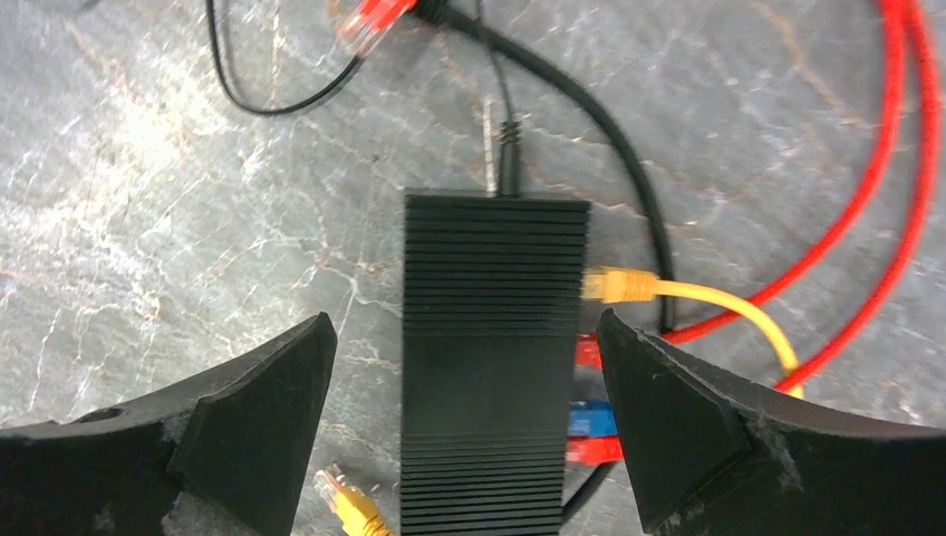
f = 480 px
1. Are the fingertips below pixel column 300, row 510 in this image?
No
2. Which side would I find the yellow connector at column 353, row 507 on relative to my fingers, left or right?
Left
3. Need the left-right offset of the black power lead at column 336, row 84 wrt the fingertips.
Left 46 mm
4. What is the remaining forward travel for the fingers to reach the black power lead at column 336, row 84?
78 mm
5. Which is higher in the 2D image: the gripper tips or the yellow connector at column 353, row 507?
The gripper tips
